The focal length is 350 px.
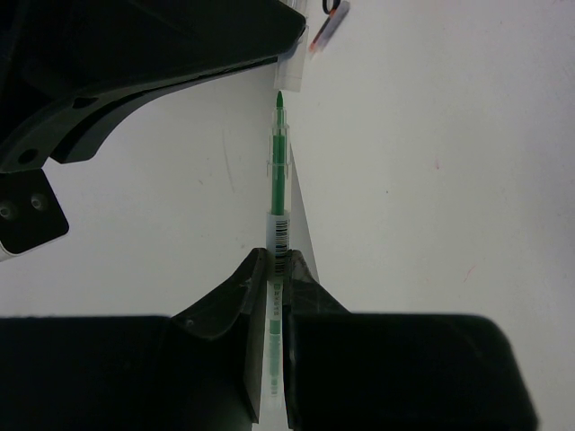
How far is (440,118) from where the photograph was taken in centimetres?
28.7

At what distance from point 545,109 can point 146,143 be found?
0.781 m

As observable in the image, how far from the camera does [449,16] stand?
0.863ft

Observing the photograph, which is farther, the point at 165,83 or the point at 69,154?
the point at 69,154

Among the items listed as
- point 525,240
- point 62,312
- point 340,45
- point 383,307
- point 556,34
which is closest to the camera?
point 556,34

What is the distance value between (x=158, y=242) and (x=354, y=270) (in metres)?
0.432

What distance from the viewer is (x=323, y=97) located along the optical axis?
55.4 cm

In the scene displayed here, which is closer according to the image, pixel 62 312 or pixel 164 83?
pixel 164 83

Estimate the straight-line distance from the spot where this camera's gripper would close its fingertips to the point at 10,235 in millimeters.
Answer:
123

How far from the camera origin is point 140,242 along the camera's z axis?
0.726 meters

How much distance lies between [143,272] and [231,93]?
488mm

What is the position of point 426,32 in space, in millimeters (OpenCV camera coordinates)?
(115, -158, 292)

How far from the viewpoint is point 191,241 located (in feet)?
2.443

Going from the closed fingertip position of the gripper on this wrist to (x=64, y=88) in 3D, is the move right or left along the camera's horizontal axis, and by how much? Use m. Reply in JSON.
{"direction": "left", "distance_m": 0.071}

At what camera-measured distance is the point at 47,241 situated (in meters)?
0.177

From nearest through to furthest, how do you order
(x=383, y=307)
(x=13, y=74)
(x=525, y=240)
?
(x=13, y=74), (x=525, y=240), (x=383, y=307)

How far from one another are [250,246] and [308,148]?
246mm

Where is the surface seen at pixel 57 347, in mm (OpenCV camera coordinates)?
(-22, 12, 33)

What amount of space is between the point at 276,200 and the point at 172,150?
742mm

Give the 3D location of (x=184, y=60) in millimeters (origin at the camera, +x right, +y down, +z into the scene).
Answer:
(-36, -55, 120)

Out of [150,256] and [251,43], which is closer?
[251,43]

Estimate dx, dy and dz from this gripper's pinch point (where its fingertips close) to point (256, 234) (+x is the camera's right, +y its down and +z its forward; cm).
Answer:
(-6.7, 1.5, 62.3)

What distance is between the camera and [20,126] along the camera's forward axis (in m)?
0.120

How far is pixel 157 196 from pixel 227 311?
74.0 cm

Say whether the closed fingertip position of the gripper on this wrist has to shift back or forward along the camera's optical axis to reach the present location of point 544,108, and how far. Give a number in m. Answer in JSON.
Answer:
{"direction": "forward", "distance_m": 0.049}

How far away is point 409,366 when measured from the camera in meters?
0.032

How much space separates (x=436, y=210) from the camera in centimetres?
30.6
